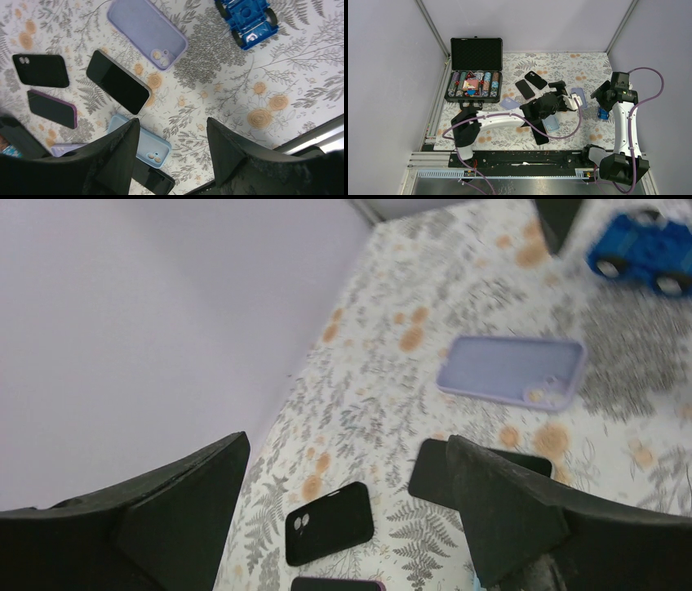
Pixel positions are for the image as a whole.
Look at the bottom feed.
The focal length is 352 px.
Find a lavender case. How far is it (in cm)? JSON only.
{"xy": [512, 370], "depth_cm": 38.1}
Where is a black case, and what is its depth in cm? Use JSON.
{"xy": [329, 523], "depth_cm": 46.5}
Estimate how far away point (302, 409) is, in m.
0.625
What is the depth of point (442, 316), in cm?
48.5
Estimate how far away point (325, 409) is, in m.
0.578
